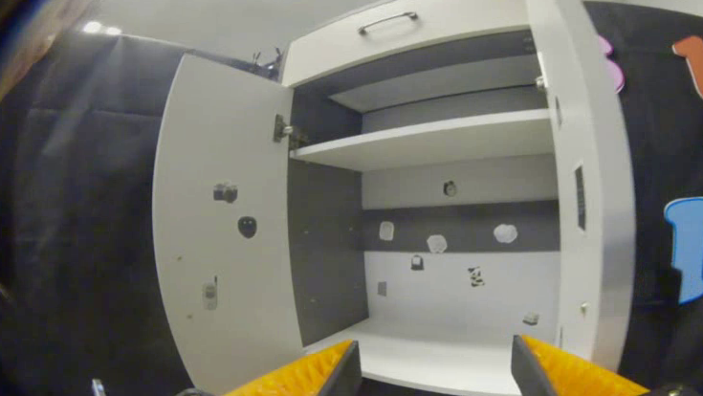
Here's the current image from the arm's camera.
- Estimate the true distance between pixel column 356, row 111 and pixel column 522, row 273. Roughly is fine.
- 0.59 metres
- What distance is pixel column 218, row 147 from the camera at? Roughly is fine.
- 0.46 metres
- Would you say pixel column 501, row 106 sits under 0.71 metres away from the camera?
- Yes
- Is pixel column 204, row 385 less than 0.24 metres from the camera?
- No
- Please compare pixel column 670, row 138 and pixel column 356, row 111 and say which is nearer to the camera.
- Pixel column 670, row 138
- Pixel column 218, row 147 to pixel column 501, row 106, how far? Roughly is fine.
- 0.55 metres
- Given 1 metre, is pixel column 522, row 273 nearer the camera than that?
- Yes
